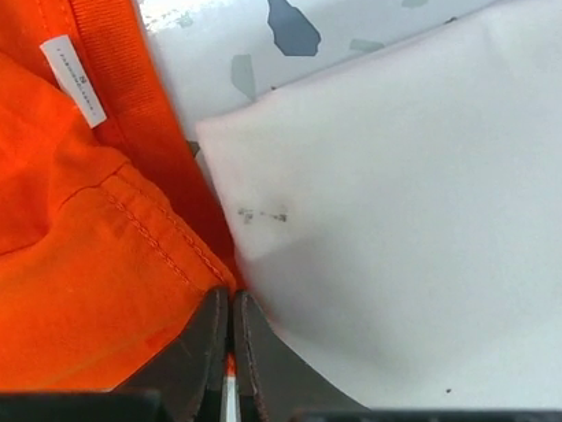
camera range to the small white tag near 77,81:
6.4 inches
the surface at 248,136 camera range:
5.4 inches
depth to the surface at 443,80:
5.3 inches
estimated 3D distance, the surface at 355,304 to the small white tag near 77,81:
4.2 inches
the surface at 325,351 camera distance:
6.0 inches
range to the surface at 33,195:
6.6 inches
